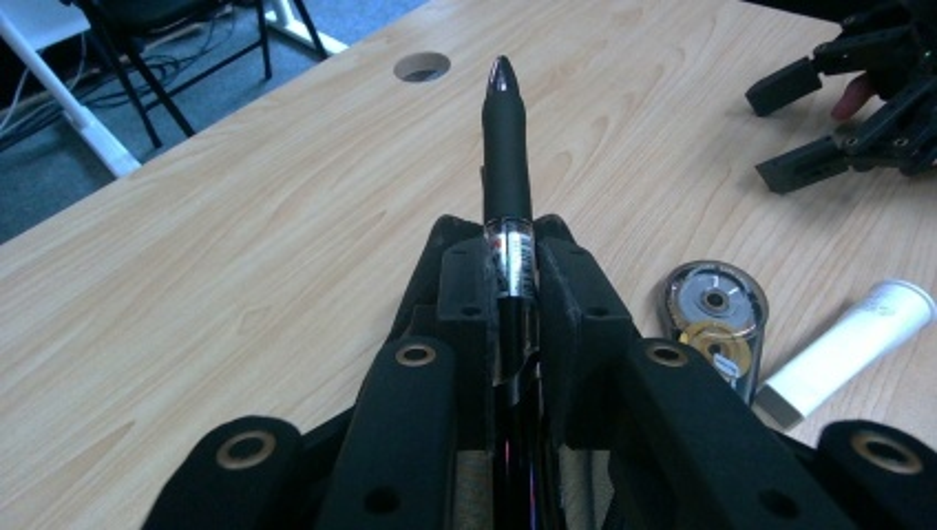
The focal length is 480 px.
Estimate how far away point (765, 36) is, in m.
0.399
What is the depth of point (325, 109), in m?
0.390
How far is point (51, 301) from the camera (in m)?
0.291
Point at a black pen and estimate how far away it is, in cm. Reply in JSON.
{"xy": [504, 144], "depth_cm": 13.5}
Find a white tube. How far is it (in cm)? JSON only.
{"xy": [847, 345], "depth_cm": 20.6}
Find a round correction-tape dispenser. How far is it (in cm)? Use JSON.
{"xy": [714, 316], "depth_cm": 23.0}
